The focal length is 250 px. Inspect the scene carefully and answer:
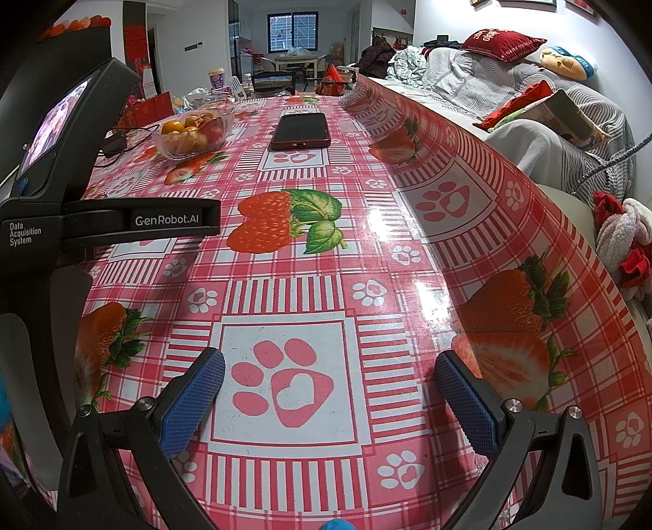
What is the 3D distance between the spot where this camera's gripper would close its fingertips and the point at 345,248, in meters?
0.065

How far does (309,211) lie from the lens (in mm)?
188

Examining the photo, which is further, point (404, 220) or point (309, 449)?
point (404, 220)

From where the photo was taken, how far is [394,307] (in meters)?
0.133

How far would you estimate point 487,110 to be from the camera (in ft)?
3.414

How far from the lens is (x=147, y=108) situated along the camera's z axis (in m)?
1.587

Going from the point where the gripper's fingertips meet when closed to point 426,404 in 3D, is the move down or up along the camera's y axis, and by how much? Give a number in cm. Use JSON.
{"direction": "down", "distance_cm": 2.0}

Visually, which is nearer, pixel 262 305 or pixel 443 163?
pixel 262 305

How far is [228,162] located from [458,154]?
0.794 ft

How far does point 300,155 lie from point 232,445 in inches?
11.01

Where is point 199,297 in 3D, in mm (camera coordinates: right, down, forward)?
(-77, 11, 136)

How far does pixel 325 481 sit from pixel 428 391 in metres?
0.061

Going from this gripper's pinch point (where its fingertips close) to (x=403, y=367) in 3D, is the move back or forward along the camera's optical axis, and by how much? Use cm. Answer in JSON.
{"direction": "back", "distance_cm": 1.9}

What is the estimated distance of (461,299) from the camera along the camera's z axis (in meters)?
0.132

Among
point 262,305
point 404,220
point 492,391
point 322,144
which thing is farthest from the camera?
point 322,144

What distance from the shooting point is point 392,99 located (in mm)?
296

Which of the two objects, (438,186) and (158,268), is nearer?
(158,268)

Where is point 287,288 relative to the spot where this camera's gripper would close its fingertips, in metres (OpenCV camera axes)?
(-0.024, -0.031, 0.012)

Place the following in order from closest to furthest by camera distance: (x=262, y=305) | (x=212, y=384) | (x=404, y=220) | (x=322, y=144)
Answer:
(x=212, y=384) < (x=262, y=305) < (x=404, y=220) < (x=322, y=144)

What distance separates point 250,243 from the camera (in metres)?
0.167

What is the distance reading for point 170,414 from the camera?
6.1 cm

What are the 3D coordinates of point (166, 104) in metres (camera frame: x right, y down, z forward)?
(-1.845, -1.984, 1.890)

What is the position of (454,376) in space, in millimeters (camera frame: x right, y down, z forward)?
(51, 39, 87)

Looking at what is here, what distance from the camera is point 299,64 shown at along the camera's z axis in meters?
4.195

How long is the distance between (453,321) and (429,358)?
28 millimetres

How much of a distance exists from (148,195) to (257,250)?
0.183 metres

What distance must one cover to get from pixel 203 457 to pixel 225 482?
1.5cm
